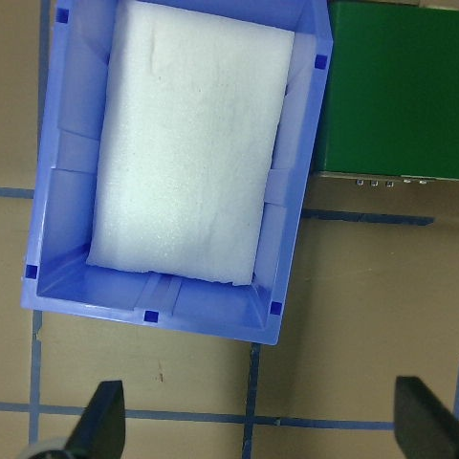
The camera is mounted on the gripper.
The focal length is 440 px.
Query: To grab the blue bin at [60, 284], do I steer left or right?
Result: Left.
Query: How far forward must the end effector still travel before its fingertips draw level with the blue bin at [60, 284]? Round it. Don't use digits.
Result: Twenty-one centimetres.
